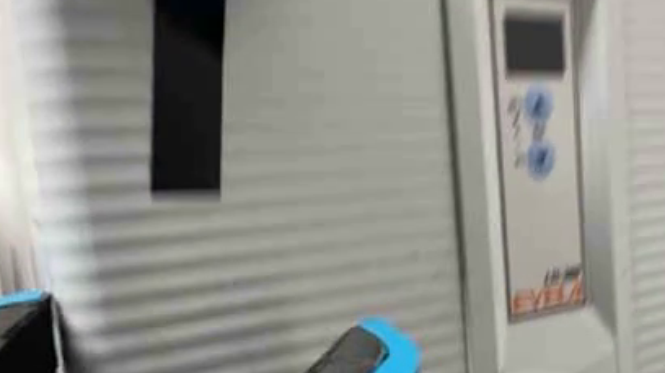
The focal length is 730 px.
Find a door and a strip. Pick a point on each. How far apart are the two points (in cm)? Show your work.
Door: pixel (320, 241), depth ≈ 22.6 cm
Strip: pixel (186, 65), depth ≈ 20.3 cm
Gap in the image plane ≈ 5.8 cm
Depth gap = 22.6 - 20.3 = 2.3 cm
Total distance = √(gap in the image plane² + depth gap²) = √(5.8² + 2.3²) = 6.2 cm
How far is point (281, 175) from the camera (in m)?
0.218
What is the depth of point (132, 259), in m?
0.200
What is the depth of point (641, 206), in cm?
29.3
